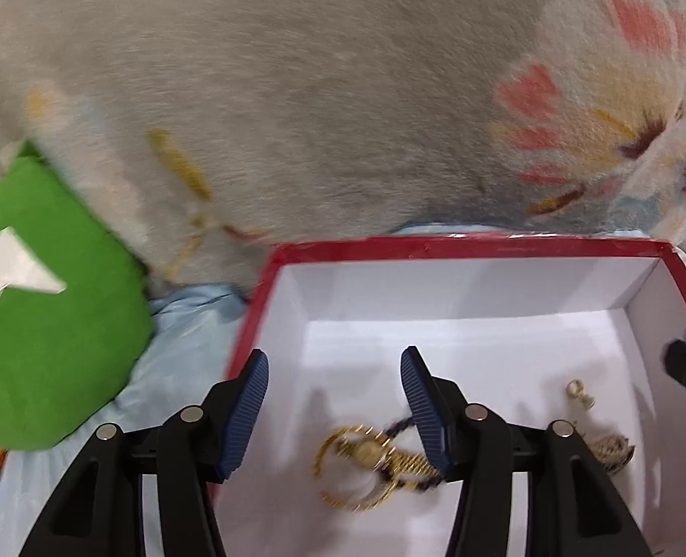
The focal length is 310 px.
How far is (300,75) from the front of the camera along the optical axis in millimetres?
147

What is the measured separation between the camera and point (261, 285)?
0.607 feet

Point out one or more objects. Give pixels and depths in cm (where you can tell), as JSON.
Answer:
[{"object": "grey floral plush blanket", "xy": [332, 97], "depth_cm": 15.9}, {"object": "black bead bracelet", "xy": [397, 426]}, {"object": "green cushion", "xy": [32, 309]}, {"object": "gold watch", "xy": [373, 454], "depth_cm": 17.5}, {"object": "red box", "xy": [433, 245], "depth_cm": 18.9}]

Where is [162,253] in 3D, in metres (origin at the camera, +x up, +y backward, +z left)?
(0.024, -0.266, 0.178)

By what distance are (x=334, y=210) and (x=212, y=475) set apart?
0.202 m

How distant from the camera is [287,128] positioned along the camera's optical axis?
6.89 inches

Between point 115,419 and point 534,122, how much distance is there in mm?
422

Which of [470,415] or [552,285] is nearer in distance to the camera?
[470,415]

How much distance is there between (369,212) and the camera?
0.239 m

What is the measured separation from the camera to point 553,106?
0.139 metres

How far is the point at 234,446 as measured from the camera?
74 mm

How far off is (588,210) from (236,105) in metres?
0.287

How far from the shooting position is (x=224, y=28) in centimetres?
11.8

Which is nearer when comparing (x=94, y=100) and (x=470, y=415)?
(x=470, y=415)

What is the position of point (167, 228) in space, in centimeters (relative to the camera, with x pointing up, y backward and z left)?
(4.5, -24.4, 15.8)

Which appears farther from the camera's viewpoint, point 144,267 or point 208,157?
point 144,267

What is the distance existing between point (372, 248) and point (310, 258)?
0.042m

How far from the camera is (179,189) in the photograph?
21.0 centimetres
